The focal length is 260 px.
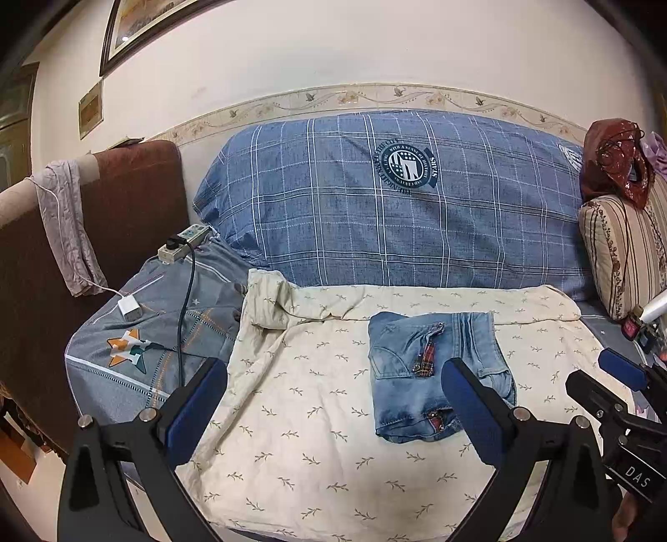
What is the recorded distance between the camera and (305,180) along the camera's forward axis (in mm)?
583

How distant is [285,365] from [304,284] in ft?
0.798

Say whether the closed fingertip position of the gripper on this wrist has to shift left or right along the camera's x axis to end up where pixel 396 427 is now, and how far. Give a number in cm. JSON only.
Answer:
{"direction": "right", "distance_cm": 8.2}

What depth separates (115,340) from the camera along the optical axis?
299mm

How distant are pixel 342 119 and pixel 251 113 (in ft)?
1.333

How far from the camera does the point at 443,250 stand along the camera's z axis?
0.558 metres

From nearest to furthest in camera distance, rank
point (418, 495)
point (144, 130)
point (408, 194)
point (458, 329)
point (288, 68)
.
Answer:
point (418, 495) → point (458, 329) → point (408, 194) → point (288, 68) → point (144, 130)

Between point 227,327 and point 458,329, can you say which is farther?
point 227,327

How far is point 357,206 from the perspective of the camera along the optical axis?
57.4 cm

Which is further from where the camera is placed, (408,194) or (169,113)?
(169,113)

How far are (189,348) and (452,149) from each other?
713 mm

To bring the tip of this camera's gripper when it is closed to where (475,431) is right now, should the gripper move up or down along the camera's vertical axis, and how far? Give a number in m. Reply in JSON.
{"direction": "down", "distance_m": 0.019}

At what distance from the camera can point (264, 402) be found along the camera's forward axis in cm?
36.3

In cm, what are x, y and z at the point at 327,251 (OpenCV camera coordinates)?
(-0.9, -8.1, 60.3)

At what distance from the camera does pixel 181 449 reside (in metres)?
0.062

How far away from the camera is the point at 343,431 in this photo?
1.022 feet

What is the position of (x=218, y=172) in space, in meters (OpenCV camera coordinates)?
(-0.325, -0.325, 0.632)

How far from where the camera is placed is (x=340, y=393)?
1.212 ft

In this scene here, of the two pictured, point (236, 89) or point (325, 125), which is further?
point (236, 89)

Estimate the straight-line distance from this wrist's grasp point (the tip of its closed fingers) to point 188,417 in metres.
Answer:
0.079

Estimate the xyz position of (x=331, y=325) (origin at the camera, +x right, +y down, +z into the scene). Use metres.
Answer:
(0.001, 0.081, 0.517)

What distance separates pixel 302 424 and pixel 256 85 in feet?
3.324

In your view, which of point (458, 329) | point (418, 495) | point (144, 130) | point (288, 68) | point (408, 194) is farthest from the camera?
point (144, 130)

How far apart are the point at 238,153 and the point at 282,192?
18.8 cm

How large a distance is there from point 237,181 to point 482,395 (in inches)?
27.00

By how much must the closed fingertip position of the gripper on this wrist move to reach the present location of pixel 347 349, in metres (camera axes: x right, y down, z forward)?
(0.029, 0.080, 0.325)

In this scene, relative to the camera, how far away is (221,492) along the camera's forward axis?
22.5 cm
